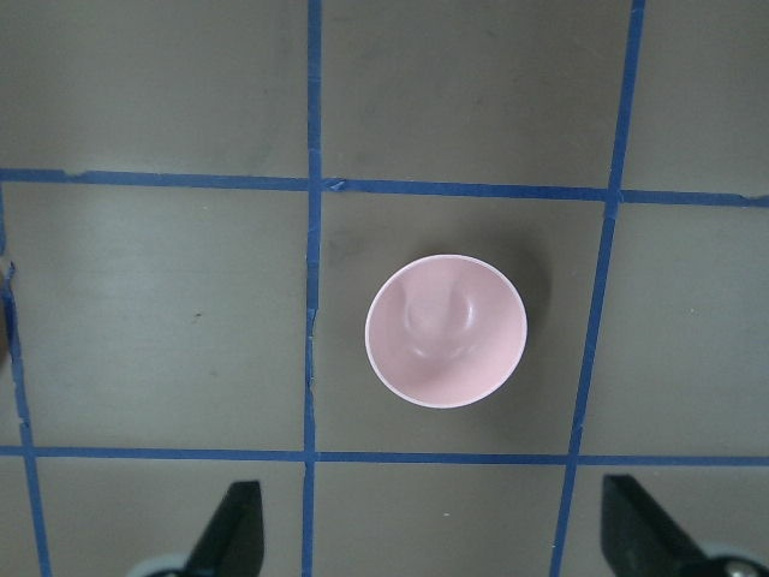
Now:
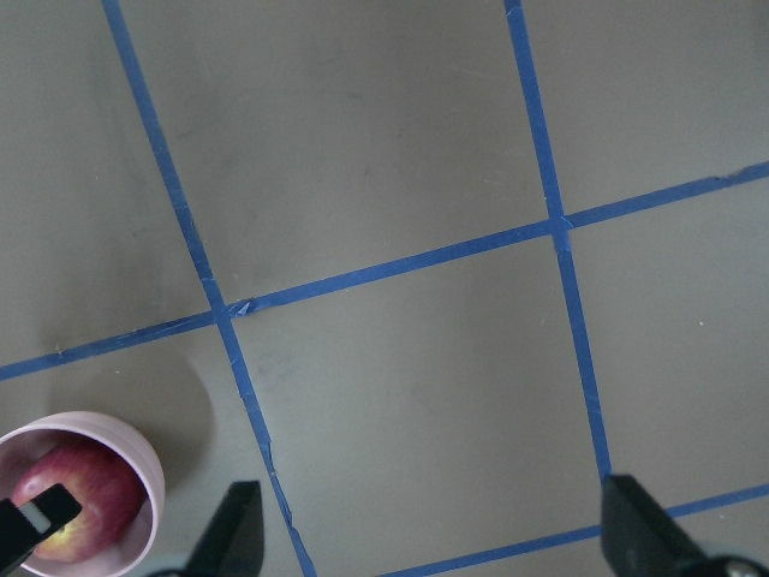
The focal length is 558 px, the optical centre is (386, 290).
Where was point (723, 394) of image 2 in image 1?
[690, 373]
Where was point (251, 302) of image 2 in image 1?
[345, 182]
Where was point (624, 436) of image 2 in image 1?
[604, 386]
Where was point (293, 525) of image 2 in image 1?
[311, 389]
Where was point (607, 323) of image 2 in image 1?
[622, 289]
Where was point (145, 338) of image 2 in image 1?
[241, 185]
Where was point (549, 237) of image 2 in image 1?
[602, 203]
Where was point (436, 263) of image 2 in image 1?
[508, 197]
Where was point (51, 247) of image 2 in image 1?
[186, 77]
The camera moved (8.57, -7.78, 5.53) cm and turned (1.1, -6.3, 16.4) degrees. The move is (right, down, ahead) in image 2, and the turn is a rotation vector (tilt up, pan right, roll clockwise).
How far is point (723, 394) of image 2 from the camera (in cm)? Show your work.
In image 1: (690, 373)
Lens distortion: small
Without the rotation = (690, 373) rotated by (-1.1, 6.3, -16.4) degrees = (789, 285)
Parallax in y = 285 - 394 = -109 px
Pixels from centre = 285 - 290 = -5 px
Depth = (focal length * move down - pixels from centre * move ahead) / parallax = (558 * (-7.78) - (-5) * 5.53) / (-109) = (-4341.24 - (-27.65)) / (-109) = -4313.59 / (-109) = 39.6 cm
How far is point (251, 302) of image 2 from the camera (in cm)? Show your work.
In image 1: (345, 182)
Lens distortion: small
Without the rotation = (345, 182) rotated by (-1.1, 6.3, -16.4) degrees = (379, 201)
Parallax in x = 379 - 251 = 128 px
Pixels from centre = 379 - 386 = -7 px
Depth = (focal length * move right - pixels from centre * move ahead) / parallax = (558 * 8.57 - (-7) * 5.53) / 128 = (4782.06 - (-38.71)) / 128 = 4820.77 / 128 = 37.7 cm
